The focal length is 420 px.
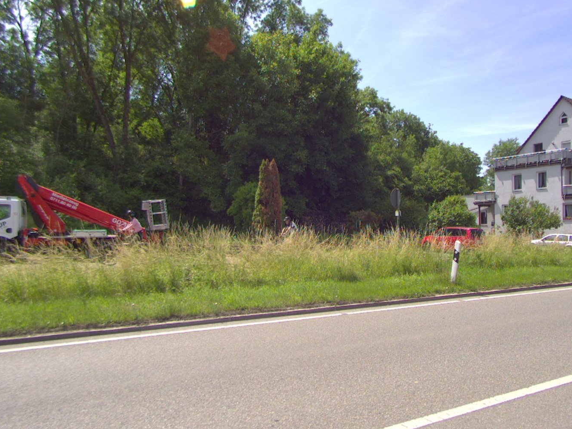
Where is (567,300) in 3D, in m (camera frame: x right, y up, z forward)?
(5.83, -1.70, 8.51)

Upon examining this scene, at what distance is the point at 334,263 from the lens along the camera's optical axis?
33.6 ft

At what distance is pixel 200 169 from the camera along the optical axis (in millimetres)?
36930

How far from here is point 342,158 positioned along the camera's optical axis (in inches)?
1391

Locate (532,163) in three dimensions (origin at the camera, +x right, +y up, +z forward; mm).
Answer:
(23927, 4759, 40309)

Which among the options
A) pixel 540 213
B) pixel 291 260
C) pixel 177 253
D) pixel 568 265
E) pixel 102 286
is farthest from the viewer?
pixel 540 213

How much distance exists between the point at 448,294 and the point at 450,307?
1403mm

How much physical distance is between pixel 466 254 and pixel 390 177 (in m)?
43.3

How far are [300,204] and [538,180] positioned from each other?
2660cm

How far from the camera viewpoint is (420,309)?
742 cm

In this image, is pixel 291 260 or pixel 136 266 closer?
pixel 136 266

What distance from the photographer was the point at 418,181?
6349 centimetres

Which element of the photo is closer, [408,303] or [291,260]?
[408,303]

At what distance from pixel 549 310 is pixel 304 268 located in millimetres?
5059

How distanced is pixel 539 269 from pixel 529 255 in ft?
7.76

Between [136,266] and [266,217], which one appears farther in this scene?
[266,217]

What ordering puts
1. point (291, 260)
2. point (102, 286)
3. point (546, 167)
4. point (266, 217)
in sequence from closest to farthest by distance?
point (102, 286) < point (291, 260) < point (266, 217) < point (546, 167)

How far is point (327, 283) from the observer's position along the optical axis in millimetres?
9114

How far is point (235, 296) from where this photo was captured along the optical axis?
290 inches

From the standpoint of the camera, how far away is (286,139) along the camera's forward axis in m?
31.7

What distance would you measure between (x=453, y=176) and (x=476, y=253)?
2117 inches

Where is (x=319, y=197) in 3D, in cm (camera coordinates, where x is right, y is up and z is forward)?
(316, 149, 3942)

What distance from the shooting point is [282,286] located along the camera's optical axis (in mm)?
8445
